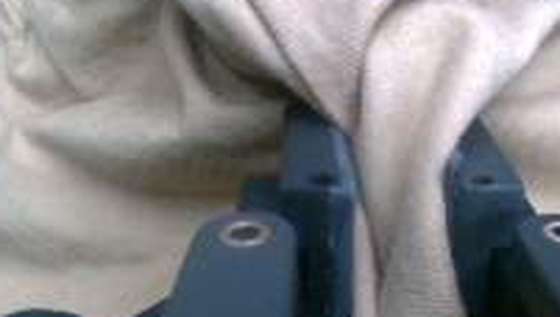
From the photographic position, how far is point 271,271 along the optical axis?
7.3 centimetres

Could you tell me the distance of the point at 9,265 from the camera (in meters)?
0.140

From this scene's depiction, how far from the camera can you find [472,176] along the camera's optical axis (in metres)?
0.088

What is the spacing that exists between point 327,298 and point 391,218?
0.018m

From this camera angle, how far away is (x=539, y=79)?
0.403 ft

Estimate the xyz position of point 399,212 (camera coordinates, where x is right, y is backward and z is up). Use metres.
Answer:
(0.020, -0.097, -0.009)

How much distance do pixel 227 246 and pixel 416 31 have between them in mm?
55

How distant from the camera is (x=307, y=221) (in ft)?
0.286

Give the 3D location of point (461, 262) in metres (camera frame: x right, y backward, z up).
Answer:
(0.027, -0.087, -0.016)

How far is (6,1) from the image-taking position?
0.182m

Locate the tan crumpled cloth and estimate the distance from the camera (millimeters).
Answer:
[522,48], 111 millimeters

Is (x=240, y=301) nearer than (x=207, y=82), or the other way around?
(x=240, y=301)

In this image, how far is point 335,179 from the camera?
89 mm

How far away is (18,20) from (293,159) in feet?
0.394

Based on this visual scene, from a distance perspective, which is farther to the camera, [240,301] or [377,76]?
[377,76]

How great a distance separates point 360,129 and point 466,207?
2.4cm

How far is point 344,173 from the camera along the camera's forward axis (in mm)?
90
